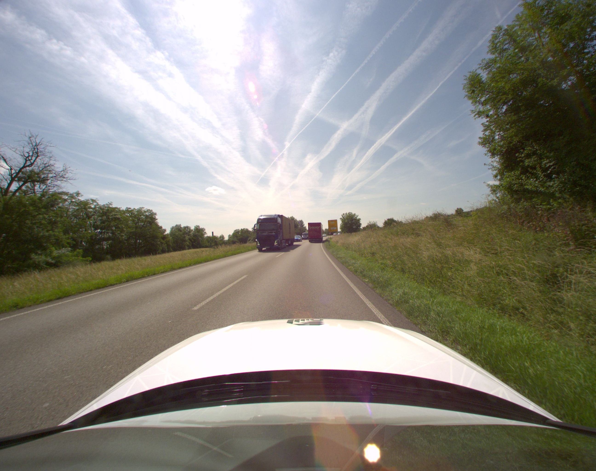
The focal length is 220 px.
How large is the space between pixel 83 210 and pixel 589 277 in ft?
217

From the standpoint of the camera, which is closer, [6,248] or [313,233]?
[6,248]

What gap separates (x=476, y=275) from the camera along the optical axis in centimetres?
508

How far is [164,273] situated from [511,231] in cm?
1275

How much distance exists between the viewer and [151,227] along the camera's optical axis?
70.4 meters

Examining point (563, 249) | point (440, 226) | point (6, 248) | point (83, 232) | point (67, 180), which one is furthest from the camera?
point (83, 232)

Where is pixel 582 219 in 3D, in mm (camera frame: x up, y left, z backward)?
(336, -6604, -5263)

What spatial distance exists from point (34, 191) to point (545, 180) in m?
46.6

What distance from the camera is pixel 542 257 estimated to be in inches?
182

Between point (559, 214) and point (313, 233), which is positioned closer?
point (559, 214)

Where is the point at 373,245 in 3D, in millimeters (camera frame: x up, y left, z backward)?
(-790, -4787, -15020)

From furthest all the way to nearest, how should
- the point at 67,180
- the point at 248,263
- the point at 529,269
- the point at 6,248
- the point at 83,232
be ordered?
1. the point at 83,232
2. the point at 67,180
3. the point at 6,248
4. the point at 248,263
5. the point at 529,269

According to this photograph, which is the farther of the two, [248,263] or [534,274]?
[248,263]

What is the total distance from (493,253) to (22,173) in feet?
142

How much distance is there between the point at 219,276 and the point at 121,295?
3.16 meters

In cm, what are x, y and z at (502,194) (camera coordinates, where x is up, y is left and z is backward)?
(162, -823, -913)

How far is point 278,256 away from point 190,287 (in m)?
9.86

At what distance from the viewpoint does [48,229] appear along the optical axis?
2648cm

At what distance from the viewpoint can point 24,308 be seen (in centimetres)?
514

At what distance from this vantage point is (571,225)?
4.90m

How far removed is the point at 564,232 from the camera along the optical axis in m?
5.00

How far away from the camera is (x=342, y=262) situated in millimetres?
11903

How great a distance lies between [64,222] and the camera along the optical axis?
28141 mm
